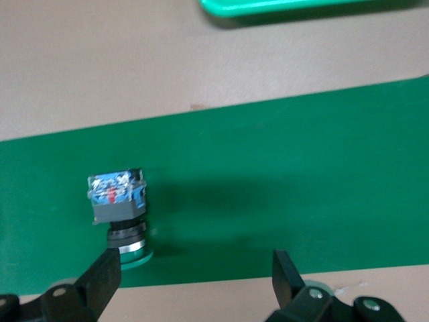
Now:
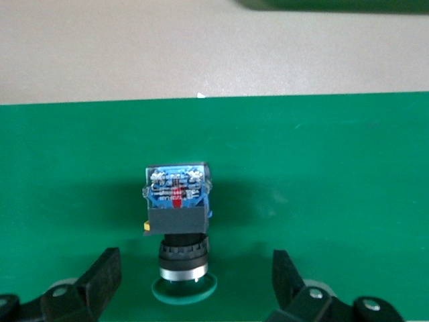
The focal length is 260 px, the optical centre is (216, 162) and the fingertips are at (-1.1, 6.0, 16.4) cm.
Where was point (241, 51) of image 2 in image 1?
[221, 65]
